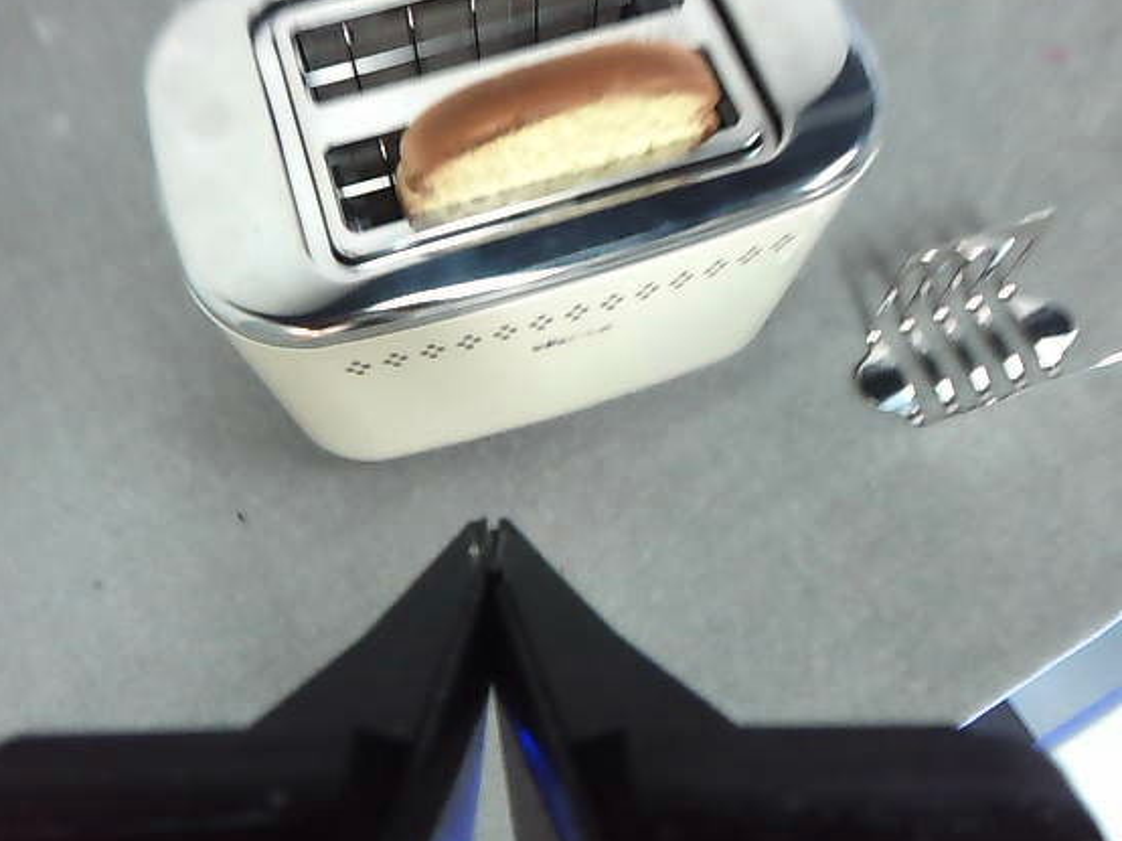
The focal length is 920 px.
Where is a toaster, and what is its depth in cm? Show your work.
Position in the image: (399, 337)
Edge pixels: (181, 256), (871, 62)
Apparent size = sqrt((871 - 181)^2 + (256 - 62)^2) = 717 px
Physical size: about 24.4 cm
Distance from the camera = focal length * physical size / apparent size = 920 * 24.4 / 717 = 31.3 cm
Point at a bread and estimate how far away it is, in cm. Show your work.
Position in the image: (592, 114)
Edge pixels: (399, 167), (716, 80)
Apparent size = sqrt((716 - 399)^2 + (167 - 80)^2) = 329 px
Physical size: about 10.4 cm
Distance from the camera = focal length * physical size / apparent size = 920 * 10.4 / 329 = 29.1 cm
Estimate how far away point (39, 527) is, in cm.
46.0
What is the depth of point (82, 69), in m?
0.556
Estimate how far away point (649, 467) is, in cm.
45.5
